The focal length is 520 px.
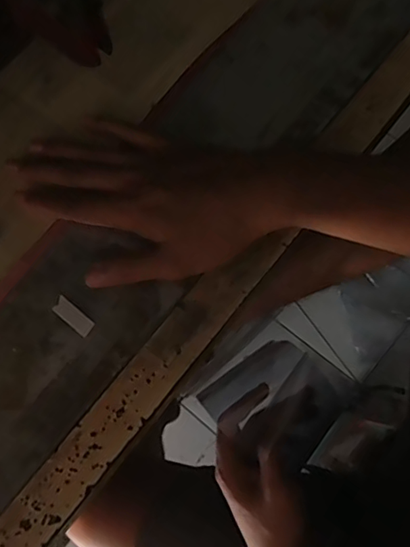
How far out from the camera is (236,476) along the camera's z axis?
44.4 cm

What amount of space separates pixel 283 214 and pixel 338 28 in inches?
7.82

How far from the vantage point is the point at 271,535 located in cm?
42.3

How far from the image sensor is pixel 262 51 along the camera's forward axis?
1.403 ft

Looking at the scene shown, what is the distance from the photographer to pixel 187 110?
15.73 inches

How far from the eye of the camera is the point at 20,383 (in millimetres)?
346

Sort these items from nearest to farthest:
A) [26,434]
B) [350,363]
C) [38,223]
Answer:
1. [26,434]
2. [38,223]
3. [350,363]

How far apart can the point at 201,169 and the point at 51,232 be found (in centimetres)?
11.7

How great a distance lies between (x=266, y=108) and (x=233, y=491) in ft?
1.035

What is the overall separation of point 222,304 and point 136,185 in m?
0.101

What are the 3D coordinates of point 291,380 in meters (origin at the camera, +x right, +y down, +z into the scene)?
(0.078, 0.096, 0.467)

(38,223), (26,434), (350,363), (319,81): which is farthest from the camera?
(350,363)

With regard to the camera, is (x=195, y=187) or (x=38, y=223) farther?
(x=38, y=223)

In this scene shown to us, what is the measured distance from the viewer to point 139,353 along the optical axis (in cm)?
35.1

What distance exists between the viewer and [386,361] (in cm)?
125.1

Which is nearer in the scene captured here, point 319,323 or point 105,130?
point 105,130

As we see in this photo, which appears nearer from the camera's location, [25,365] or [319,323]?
[25,365]

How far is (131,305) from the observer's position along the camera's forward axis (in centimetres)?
35.6

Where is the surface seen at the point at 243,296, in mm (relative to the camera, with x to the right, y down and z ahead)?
(27, 17, 366)

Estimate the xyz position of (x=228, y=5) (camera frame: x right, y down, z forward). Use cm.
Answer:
(1.9, -22.4, 44.2)

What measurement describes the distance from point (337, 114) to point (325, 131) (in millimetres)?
20

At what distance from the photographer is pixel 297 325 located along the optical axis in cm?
126.0

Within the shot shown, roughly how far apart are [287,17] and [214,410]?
1.128ft
